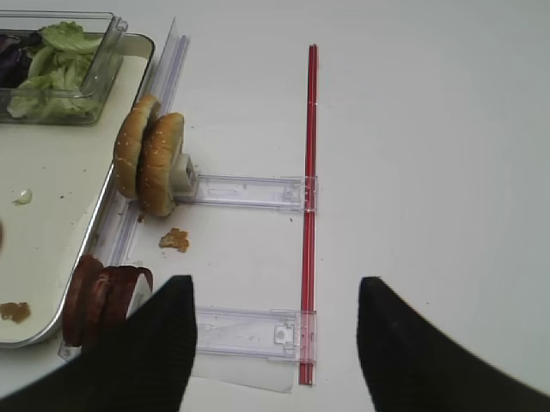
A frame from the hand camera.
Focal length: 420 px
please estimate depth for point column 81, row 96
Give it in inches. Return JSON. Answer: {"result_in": 16.5}
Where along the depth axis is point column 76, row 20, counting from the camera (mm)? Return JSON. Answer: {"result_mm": 479}
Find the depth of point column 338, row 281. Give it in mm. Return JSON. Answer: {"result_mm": 351}
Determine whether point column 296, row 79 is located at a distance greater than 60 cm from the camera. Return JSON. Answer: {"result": false}
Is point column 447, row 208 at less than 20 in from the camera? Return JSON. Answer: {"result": true}
